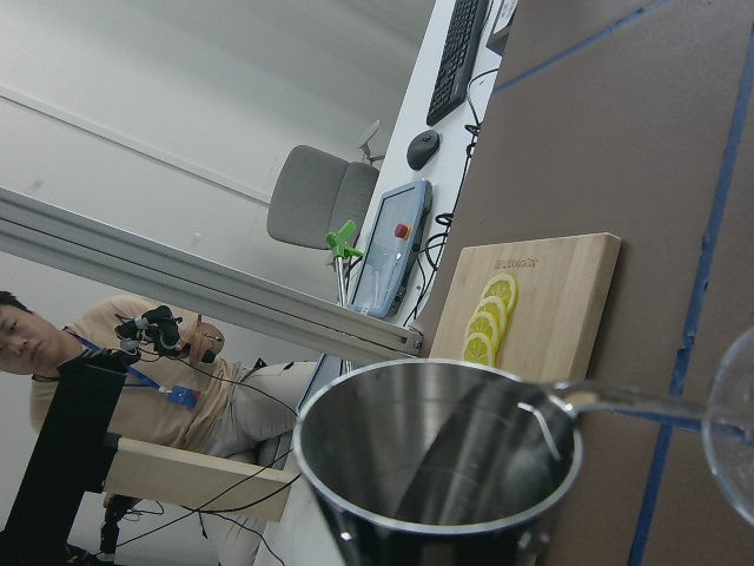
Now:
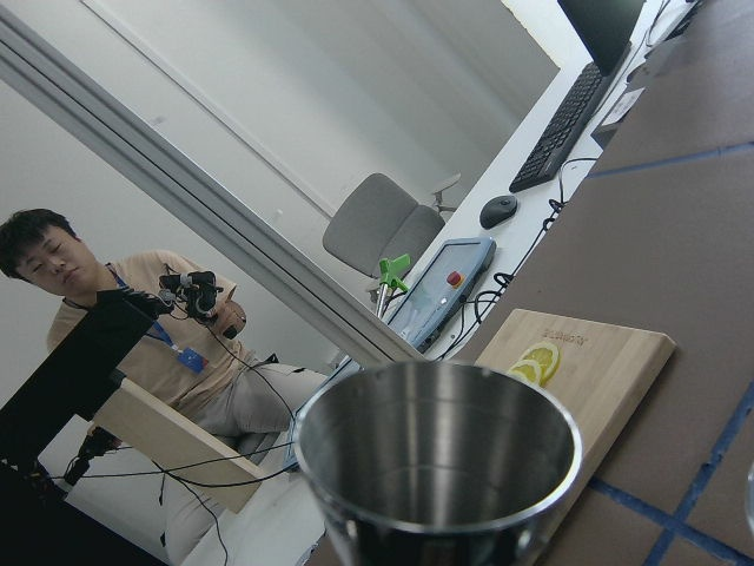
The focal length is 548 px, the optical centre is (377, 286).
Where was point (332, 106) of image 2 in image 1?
[230, 94]
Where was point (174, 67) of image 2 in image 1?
[56, 110]
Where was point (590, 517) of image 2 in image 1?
[591, 433]
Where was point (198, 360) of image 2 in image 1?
[189, 394]
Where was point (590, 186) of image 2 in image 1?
[499, 100]
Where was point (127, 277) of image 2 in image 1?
[90, 335]
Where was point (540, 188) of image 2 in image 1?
[455, 113]
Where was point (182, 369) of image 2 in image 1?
[176, 407]
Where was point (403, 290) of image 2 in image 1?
[358, 256]
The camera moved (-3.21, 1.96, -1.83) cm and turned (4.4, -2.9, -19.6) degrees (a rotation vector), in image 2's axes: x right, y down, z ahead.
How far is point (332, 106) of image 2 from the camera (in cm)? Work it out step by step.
Same point in image 1: (230, 94)
Lens distortion: small
Corrected for the turn = (230, 94) rotated by (-4.4, 2.9, 19.6) degrees = (325, 109)
Parallax in x = 325 - 332 = -7 px, too small to triangulate
Depth ≈ 269.6 cm
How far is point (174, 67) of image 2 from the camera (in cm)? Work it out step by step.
Same point in image 1: (56, 110)
Lens distortion: small
Corrected for the turn = (56, 110) rotated by (-4.4, 2.9, 19.6) degrees = (166, 71)
Parallax in x = 166 - 174 = -8 px, too small to triangulate
Depth ≈ 242.9 cm
